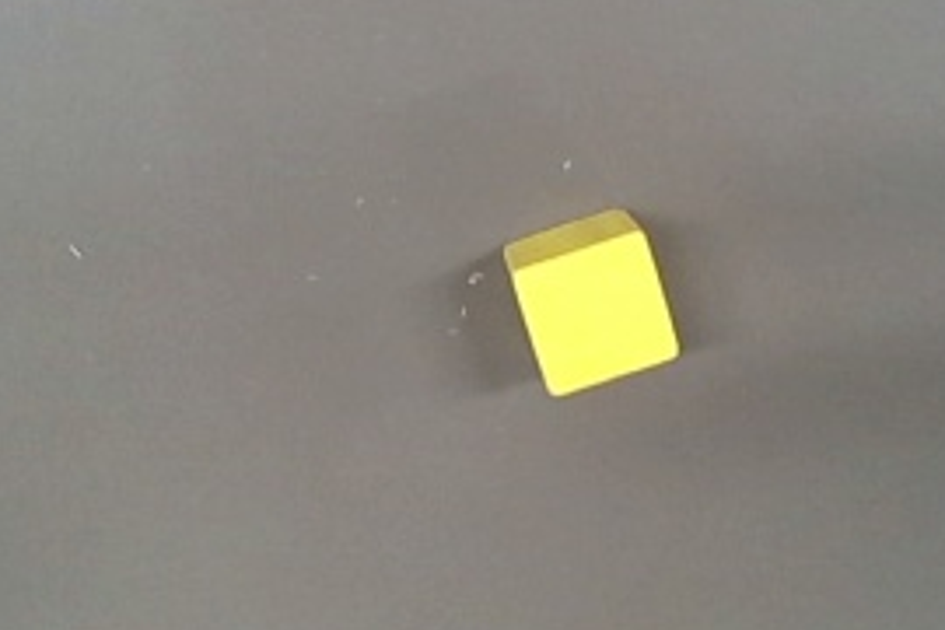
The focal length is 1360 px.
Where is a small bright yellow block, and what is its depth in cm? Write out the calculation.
Position in the image: (593, 302)
Edge pixels: (525, 323), (661, 277)
Span in the image = √((661 - 525)² + (323 - 277)²) = 144 px
Actual span ≈ 5.0 cm
Distance = focal length · actual span / span in the image = 1360 · 5.0 / 144 = 47.2 cm
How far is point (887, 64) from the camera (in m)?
0.512
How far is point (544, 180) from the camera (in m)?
0.519
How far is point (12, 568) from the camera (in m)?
0.545
